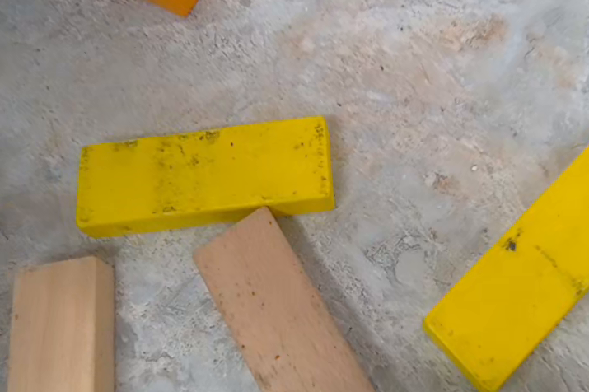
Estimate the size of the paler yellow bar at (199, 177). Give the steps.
Actual span ≈ 9.2 cm
Opposite edges: (78, 192), (330, 162)
Apparent span = √((330 − 78)² + (192 − 162)²) = 254 px
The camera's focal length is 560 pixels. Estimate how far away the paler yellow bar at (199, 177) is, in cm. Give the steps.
Distance = focal length × actual span / apparent span = 560 × 9.2 / 254 = 20.3 cm
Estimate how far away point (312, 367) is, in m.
0.173
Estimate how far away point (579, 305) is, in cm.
18.5
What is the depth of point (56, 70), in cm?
23.4
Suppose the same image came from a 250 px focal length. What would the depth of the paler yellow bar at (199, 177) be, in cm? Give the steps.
Distance = focal length × actual span / apparent span = 250 × 9.2 / 254 = 9.1 cm
